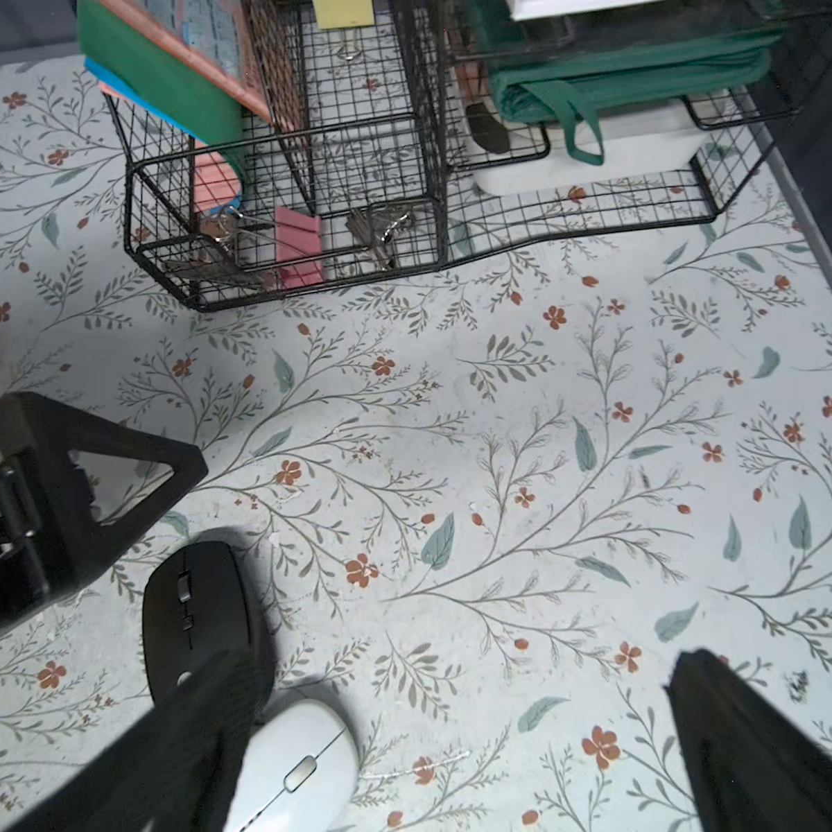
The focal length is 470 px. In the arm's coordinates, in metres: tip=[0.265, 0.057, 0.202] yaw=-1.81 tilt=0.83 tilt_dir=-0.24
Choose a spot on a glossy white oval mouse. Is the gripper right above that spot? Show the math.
Glossy white oval mouse: at (297, 763)
Where the gripper would land: (471, 624)
Error right in the image ≈ -0.088 m
Error up in the image ≈ -0.061 m
Image right, in the arm's axes = (cos(yaw), sin(yaw)) = (cos(-1.81), sin(-1.81)) = (-0.237, -0.972)
Image up, in the arm's axes = (-sin(yaw), cos(yaw)) = (0.972, -0.237)
Move = error right · image right + error up · image up = -0.088 · (-0.237, -0.972) + (-0.061) · (0.972, -0.237) = (-0.038, 0.100) m
Target = tip + move = (0.265, 0.057) + (-0.038, 0.100) = (0.227, 0.157) m
Distance to move = √((-0.038)² + 0.100²) = 0.107 m
Lined up (within 0.02 m)? 0.107 ≥ 0.02, so no
